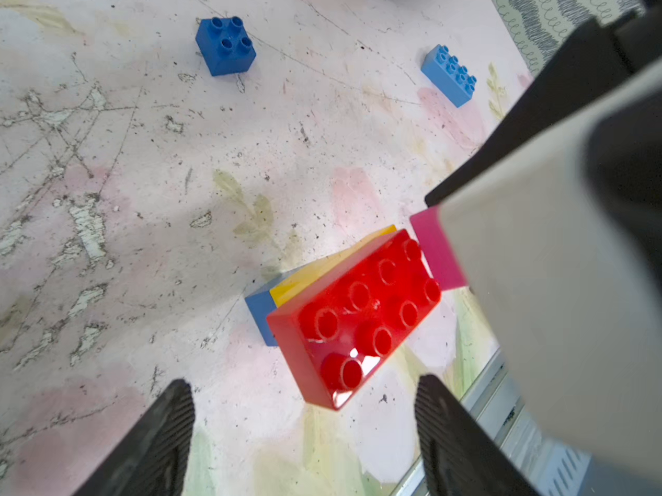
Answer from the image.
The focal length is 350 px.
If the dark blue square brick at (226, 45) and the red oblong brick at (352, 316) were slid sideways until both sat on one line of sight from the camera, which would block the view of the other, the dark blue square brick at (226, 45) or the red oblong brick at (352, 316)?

The red oblong brick.

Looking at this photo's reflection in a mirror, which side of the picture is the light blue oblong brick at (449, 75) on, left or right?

Left.

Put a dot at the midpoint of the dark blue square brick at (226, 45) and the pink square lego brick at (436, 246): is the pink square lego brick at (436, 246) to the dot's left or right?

Right.

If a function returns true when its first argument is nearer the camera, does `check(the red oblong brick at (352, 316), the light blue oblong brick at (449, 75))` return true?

Yes.

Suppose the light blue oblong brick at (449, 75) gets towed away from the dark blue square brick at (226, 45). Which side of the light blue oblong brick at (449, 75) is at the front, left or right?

Right.

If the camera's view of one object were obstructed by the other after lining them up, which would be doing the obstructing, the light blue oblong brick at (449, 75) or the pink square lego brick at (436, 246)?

The pink square lego brick.

